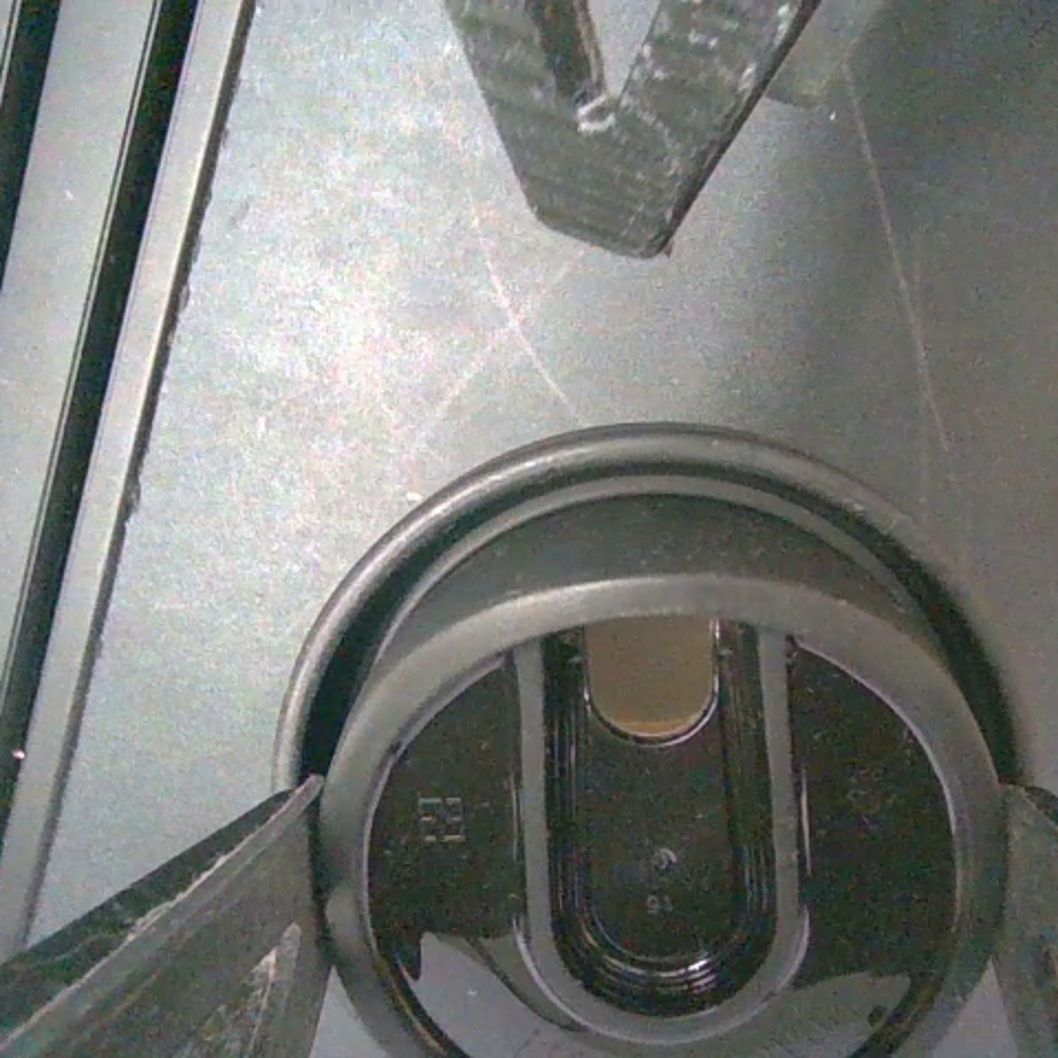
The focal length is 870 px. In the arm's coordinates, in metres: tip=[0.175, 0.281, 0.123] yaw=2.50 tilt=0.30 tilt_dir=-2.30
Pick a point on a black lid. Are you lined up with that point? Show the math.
Black lid: at (655, 662)
Spot straight below the gripper: (661, 832)
Error right in the picture ≈ -0.002 m
Error up in the picture ≈ 0.019 m
Picture right, in the arm's axes = (cos(yaw), sin(yaw)) = (cos(2.50), sin(2.50)) = (-0.801, 0.598)
Picture up, in the arm's axes = (-sin(yaw), cos(yaw)) = (-0.598, -0.801)
Move = error right × picture right + error up × picture up = -0.002 × (-0.801, 0.598) + 0.019 × (-0.598, -0.801) = (-0.010, -0.016) m
Goal = tip + move = (0.175, 0.281) + (-0.010, -0.016) = (0.165, 0.265) m
Length of the move = √((-0.010)² + (-0.016)²) = 0.019 m
Lined up (within 0.02 m)? 0.019 < 0.02, so yes
